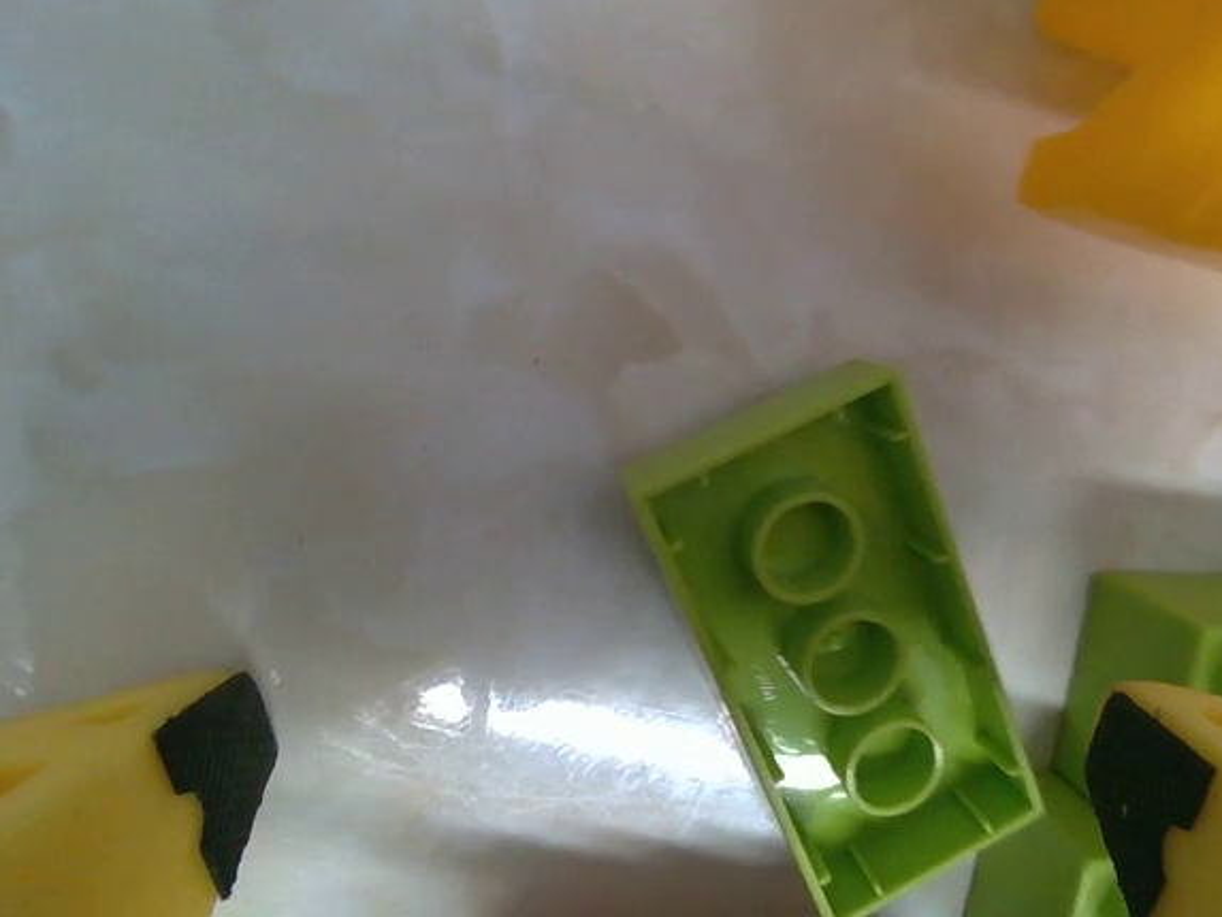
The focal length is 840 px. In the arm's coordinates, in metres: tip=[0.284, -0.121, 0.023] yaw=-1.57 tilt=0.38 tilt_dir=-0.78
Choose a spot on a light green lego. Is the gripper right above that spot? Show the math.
Light green lego: at (794, 523)
Going straight down, the gripper lands at: (649, 666)
Error right in the picture ≈ 0.016 m
Error up in the picture ≈ 0.019 m
Picture right, in the arm's axes = (cos(yaw), sin(yaw)) = (cos(-1.57), sin(-1.57)) = (0.001, -1.000)
Picture up, in the arm's axes = (-sin(yaw), cos(yaw)) = (1.000, 0.001)
Move = error right · picture right + error up · picture up = 0.016 · (0.001, -1.000) + 0.019 · (1.000, 0.001) = (0.019, -0.016) m
New position = tip + move = (0.284, -0.121) + (0.019, -0.016) = (0.303, -0.137) m
Length of the move = √(0.019² + (-0.016)²) = 0.025 m
Lined up (within 0.02 m)? 0.025 ≥ 0.02, so no
